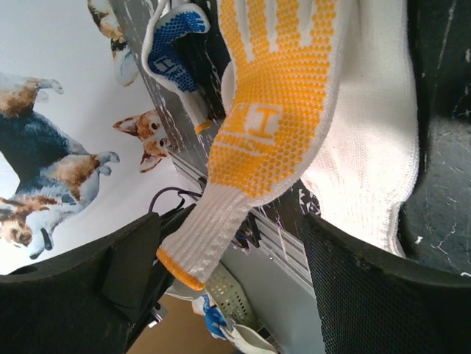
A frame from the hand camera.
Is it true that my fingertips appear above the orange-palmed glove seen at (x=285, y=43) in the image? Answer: no
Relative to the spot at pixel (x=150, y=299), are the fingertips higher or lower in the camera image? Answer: higher
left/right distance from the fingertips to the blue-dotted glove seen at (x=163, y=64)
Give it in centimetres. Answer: left: 8.7
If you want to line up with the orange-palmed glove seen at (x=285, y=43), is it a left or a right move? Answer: right
